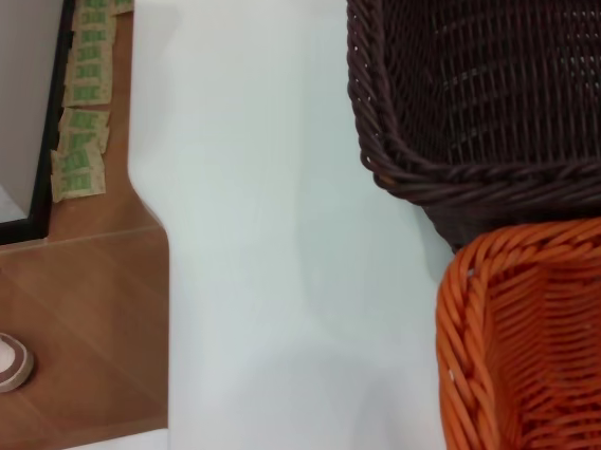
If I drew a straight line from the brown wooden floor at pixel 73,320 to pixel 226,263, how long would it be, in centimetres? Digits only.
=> 97.8
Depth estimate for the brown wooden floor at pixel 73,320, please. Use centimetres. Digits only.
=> 121.9
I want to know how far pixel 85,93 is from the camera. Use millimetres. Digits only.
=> 1544
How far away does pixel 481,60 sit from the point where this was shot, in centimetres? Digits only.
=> 37.7
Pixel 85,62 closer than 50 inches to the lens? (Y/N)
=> N.
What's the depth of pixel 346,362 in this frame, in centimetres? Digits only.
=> 29.6
